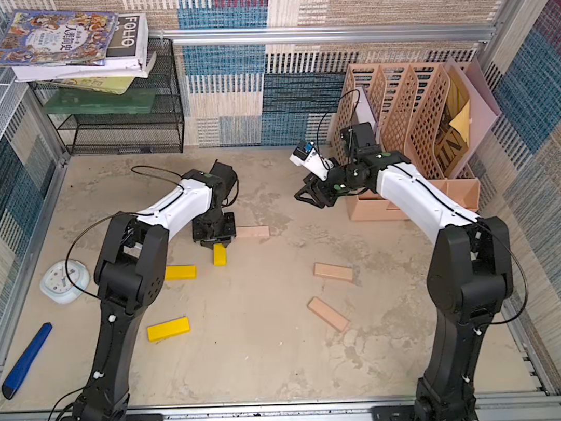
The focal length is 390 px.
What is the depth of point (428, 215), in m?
0.58
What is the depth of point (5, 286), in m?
0.97
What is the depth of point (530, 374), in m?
0.83
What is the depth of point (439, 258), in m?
0.55
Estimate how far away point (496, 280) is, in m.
0.54
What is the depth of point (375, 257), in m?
1.00
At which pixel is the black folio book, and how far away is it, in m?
(128, 56), 0.810 m
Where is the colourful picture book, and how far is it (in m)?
(37, 38), 0.830 m
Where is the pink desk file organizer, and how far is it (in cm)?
(435, 117), 107.8 cm
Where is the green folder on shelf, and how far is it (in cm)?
(58, 100), 101.4 cm
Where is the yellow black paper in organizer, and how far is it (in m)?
(452, 140), 1.008 m
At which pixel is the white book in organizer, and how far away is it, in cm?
(364, 109), 101.7 cm
